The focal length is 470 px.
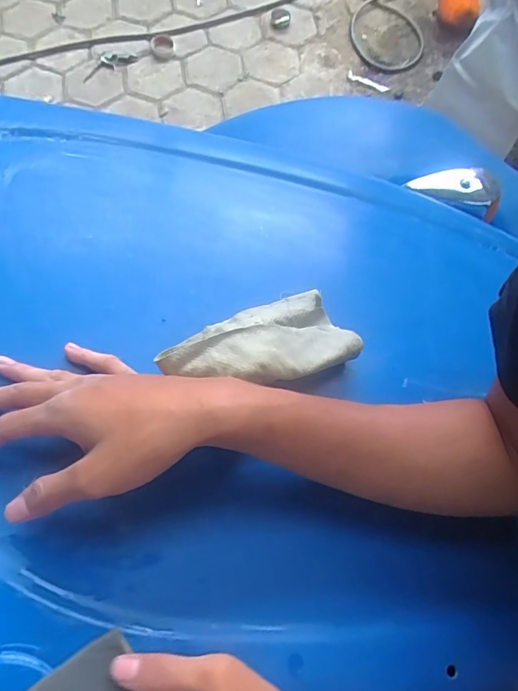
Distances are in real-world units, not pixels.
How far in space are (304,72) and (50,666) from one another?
1.647 m

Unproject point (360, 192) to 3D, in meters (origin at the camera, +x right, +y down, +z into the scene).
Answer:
(0.111, -0.166, 0.517)

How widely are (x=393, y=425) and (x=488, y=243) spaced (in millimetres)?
336

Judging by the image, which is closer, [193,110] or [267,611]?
[267,611]

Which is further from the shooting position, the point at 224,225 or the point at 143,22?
the point at 143,22

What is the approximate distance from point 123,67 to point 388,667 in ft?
5.564

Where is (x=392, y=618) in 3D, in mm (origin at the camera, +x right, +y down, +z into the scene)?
(92, 189, 329)

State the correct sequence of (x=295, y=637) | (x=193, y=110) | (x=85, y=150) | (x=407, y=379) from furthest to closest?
(x=193, y=110) > (x=85, y=150) > (x=407, y=379) > (x=295, y=637)

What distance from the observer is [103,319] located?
37.5cm

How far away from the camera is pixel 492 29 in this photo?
1.093m

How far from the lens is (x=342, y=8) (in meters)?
1.559

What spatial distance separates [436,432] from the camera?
32.0cm

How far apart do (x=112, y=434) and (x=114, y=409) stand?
0.047 feet

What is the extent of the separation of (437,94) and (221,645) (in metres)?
1.302

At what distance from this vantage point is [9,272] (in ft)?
1.248

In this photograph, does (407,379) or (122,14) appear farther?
(122,14)

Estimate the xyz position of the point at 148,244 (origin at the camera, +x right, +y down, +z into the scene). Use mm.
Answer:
(-97, -88, 417)

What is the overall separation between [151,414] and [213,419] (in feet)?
0.113

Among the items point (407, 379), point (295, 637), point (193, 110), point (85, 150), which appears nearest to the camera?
point (295, 637)

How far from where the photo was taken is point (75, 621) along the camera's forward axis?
28.7 cm

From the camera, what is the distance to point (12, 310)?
36.6 cm

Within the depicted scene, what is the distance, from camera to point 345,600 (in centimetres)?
32.3

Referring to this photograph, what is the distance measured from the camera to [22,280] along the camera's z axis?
0.380 meters
